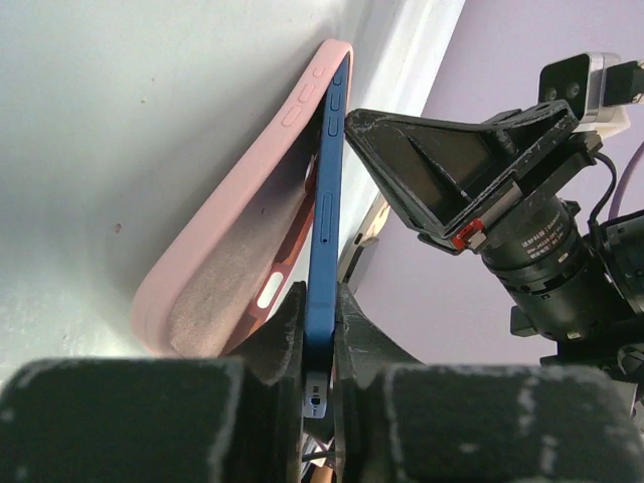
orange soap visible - nope
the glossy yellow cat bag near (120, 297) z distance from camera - not visible
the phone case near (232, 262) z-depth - 0.150 metres
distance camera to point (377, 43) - 0.246 metres
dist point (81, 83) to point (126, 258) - 0.048 metres
